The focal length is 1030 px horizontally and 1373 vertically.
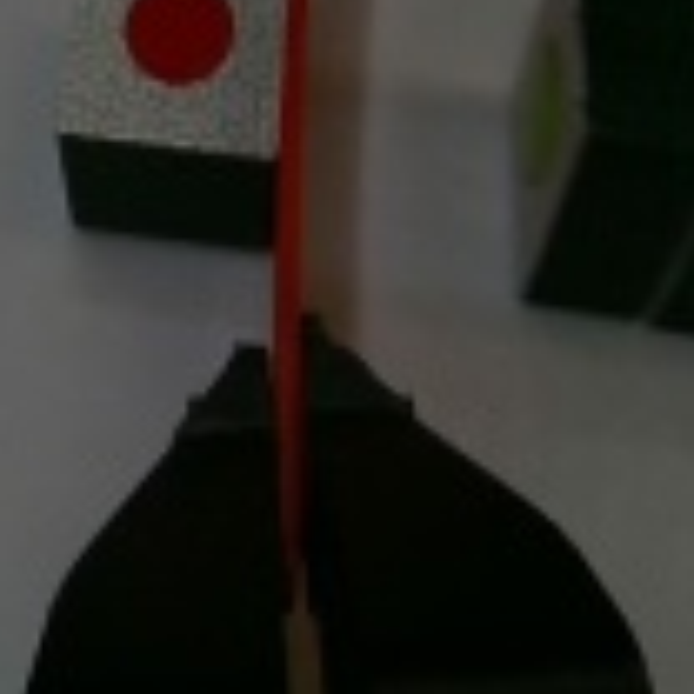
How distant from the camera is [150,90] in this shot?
162 mm

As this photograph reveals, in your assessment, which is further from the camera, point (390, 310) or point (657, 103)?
point (390, 310)

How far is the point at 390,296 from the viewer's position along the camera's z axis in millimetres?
183

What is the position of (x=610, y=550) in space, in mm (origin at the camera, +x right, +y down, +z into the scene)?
(41, 24, 170)

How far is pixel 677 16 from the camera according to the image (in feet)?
0.527

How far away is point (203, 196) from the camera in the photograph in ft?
0.554

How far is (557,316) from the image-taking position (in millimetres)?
186

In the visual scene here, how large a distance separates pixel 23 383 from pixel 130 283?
0.023 meters

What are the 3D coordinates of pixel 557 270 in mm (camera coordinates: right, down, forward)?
(34, -10, 175)

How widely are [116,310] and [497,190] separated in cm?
7.2

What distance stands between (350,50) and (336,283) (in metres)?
0.042

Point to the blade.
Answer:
(290,190)

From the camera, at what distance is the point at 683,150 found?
152mm

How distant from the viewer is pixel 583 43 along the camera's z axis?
0.157 metres

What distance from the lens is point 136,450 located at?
166 millimetres

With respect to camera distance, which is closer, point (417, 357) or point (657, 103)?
point (657, 103)
